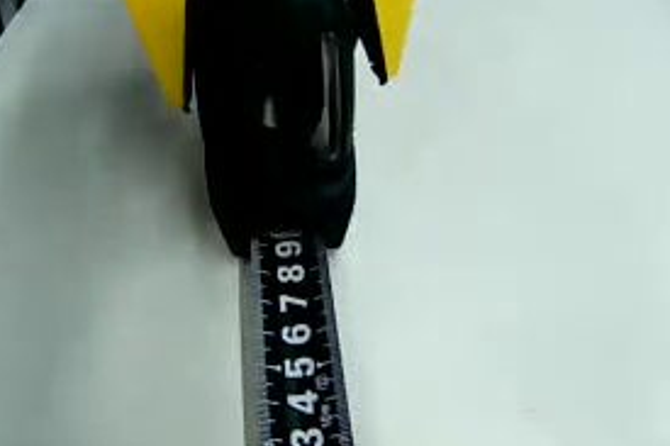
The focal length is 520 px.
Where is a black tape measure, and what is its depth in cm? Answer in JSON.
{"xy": [300, 408], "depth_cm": 13.0}
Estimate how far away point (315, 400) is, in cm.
13.1
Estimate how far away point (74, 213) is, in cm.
18.2
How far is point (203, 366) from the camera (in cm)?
14.5
